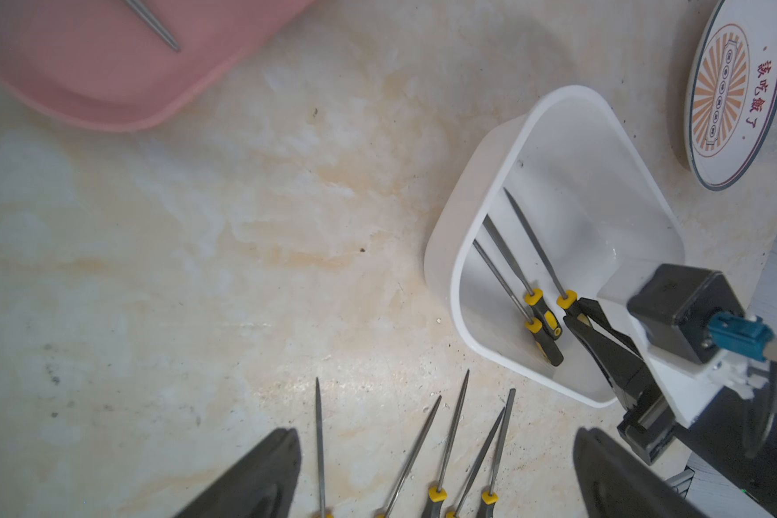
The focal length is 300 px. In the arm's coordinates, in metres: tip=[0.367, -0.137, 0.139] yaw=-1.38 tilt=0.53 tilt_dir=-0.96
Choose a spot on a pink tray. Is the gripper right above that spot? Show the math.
Pink tray: pixel (84, 61)
Spot straight below the gripper: (339, 301)
Offset right in the picture: about -0.096 m
Offset up in the picture: about 0.119 m
Picture right, in the arm's axes = (cos(yaw), sin(yaw)) = (cos(-1.38), sin(-1.38)) = (0.190, -0.982)
Picture up, in the arm's axes = (-sin(yaw), cos(yaw)) = (0.982, 0.190)
Move = offset right * picture right + offset up * picture up = -0.096 * (0.190, -0.982) + 0.119 * (0.982, 0.190) = (0.099, 0.117) m
Target = tip + move = (0.367, -0.137) + (0.099, 0.117) = (0.466, -0.020) m
Length of the move = sqrt(0.099^2 + 0.117^2) = 0.153 m
Lined up (within 0.02 m)? 0.153 >= 0.02, so no
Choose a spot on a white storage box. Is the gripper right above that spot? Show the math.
White storage box: pixel (563, 157)
Spot straight below the gripper: (339, 301)
Offset right in the picture: about 0.174 m
Offset up in the picture: about 0.089 m
Picture right, in the arm's axes = (cos(yaw), sin(yaw)) = (cos(-1.38), sin(-1.38)) = (0.190, -0.982)
Picture up, in the arm's axes = (-sin(yaw), cos(yaw)) = (0.982, 0.190)
Move = offset right * picture right + offset up * picture up = 0.174 * (0.190, -0.982) + 0.089 * (0.982, 0.190) = (0.120, -0.154) m
Target = tip + move = (0.367, -0.137) + (0.120, -0.154) = (0.487, -0.291) m
Length of the move = sqrt(0.120^2 + (-0.154)^2) = 0.195 m
Lined up (within 0.02 m)? 0.195 >= 0.02, so no
